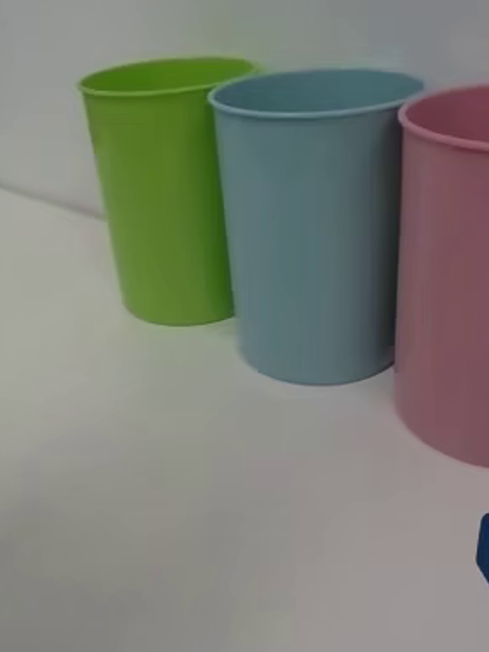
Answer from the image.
| true distance the spot at pixel (197, 420) to the spot at pixel (310, 562) | 6.4 in |
| distance camera to the spot at pixel (31, 462) | 19.3 in |
| distance from camera to the spot at pixel (448, 266) | 16.2 in |
| the spot at pixel (197, 420) z-depth | 20.6 in |
| the spot at pixel (310, 562) range from camera | 15.7 in |
| camera depth of the spot at pixel (70, 271) | 30.5 in |
| depth to the spot at pixel (406, 189) | 17.0 in |
